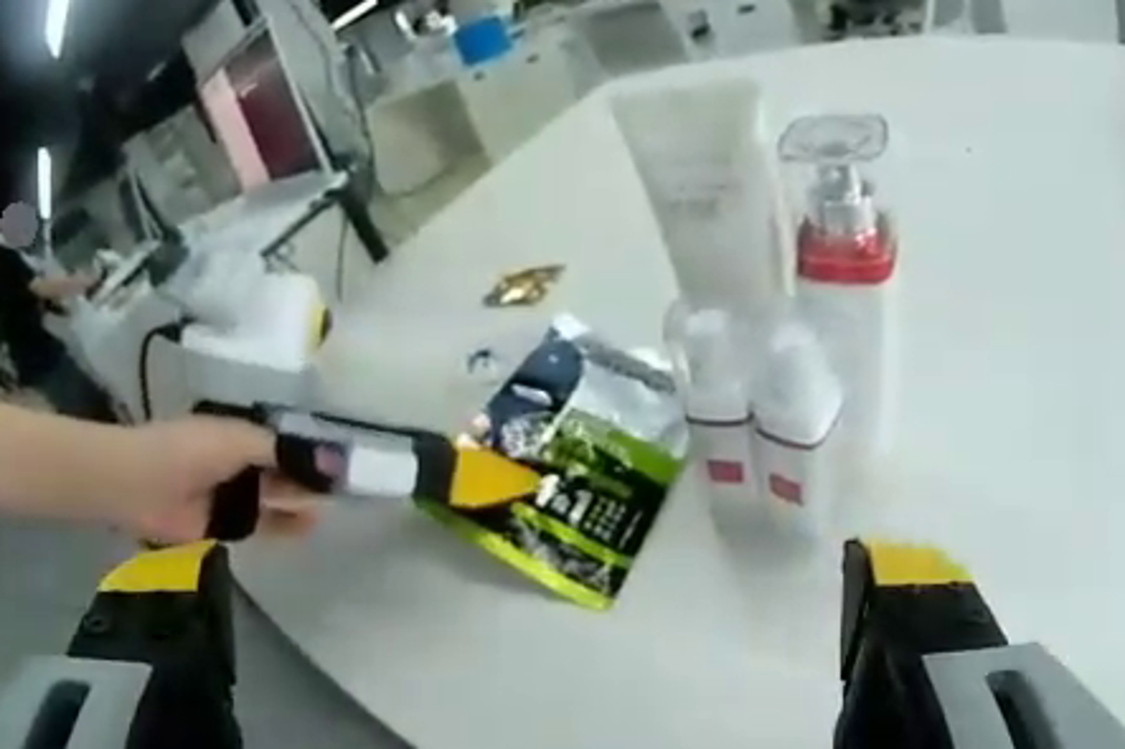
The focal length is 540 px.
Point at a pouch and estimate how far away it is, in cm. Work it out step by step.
Location: (582, 463)
Opposite edges: (481, 414), (661, 504)
Size in pixels = √((661 − 481)² + (504 − 414)²) = 201 px
Real size ≈ 11.0 cm
Depth = focal length × real size / size in pixels = 540 × 11.0 / 201 = 29.6 cm
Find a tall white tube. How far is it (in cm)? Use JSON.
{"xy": [709, 196], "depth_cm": 19.0}
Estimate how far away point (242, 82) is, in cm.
64.0
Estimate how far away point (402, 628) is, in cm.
25.0
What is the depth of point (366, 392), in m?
0.47
